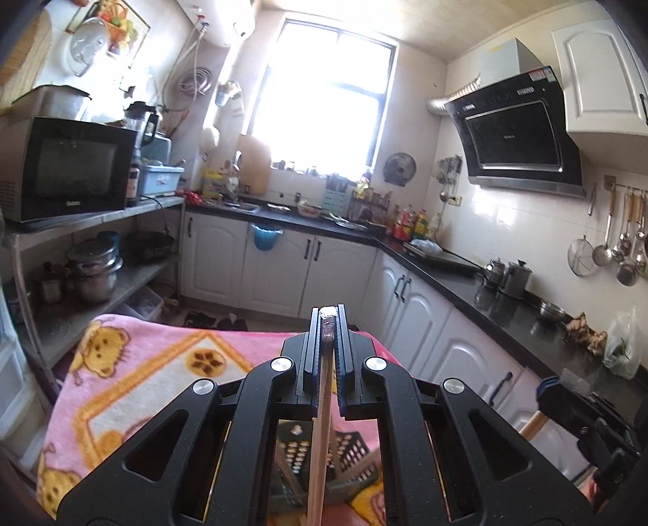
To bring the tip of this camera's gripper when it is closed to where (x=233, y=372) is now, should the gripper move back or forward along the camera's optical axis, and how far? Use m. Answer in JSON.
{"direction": "forward", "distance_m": 0.330}

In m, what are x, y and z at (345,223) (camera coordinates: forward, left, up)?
(1.772, -0.156, 0.247)

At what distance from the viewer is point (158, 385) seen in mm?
351

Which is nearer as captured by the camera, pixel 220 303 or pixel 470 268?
pixel 470 268

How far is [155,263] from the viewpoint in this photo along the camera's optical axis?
1141mm

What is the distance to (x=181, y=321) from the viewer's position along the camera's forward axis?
1.36m

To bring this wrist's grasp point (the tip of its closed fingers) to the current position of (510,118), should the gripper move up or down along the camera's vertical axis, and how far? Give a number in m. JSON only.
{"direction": "up", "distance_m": 0.733}

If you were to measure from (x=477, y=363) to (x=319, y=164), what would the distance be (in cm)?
185.4

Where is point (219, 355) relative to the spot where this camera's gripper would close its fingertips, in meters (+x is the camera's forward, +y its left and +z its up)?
(0.367, 0.234, -0.185)

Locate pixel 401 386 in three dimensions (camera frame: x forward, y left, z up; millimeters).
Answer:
(64, -23, -38)

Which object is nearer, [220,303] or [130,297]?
[130,297]

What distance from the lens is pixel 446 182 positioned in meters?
1.78

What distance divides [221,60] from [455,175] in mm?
1989

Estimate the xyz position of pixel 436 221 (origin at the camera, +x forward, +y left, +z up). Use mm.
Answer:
(1717, -844, 273)

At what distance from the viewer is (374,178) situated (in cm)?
199.1

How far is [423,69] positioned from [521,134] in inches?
61.44

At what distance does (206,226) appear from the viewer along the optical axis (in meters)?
1.40

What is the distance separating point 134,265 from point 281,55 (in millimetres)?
2095

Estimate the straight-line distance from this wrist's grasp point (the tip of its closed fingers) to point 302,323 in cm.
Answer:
160.2

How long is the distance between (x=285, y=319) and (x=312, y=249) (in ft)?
1.74

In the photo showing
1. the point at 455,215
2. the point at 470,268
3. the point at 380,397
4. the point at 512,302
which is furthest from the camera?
the point at 455,215

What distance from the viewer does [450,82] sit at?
1752 millimetres

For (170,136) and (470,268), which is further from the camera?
(170,136)

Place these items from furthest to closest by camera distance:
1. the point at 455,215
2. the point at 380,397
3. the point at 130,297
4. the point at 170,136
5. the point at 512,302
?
the point at 455,215 → the point at 170,136 → the point at 130,297 → the point at 512,302 → the point at 380,397

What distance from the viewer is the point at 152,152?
1.10 meters

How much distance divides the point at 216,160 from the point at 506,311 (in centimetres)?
208.4

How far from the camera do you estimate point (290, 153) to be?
76.82 inches
